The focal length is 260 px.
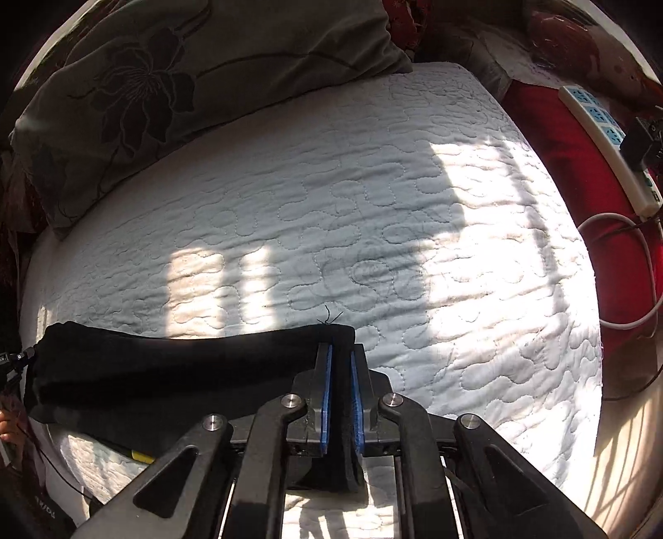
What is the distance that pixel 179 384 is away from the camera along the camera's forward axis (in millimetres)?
145

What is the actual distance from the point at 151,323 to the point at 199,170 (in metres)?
0.151

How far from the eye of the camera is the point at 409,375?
13.1 cm

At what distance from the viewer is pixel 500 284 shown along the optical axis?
13.6 centimetres

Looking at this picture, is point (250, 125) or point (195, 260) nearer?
point (195, 260)

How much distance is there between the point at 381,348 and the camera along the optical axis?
13.8 cm

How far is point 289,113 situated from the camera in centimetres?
21.1

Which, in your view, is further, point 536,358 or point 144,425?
point 144,425

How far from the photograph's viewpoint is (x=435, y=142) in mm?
170

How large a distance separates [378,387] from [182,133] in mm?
329

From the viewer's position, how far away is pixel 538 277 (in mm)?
134

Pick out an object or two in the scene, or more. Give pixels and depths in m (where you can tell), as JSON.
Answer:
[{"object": "power strip", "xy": [605, 145]}, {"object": "pants", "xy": [166, 365], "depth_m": 0.144}]

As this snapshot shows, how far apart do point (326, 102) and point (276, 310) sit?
0.209m

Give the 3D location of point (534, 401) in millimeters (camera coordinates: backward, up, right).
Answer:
(-112, -74, 124)

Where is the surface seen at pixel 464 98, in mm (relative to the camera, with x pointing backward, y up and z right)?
(-189, 196, 133)

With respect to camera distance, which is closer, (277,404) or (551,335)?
(277,404)

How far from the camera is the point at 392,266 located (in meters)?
0.149

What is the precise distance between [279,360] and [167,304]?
4.34 inches
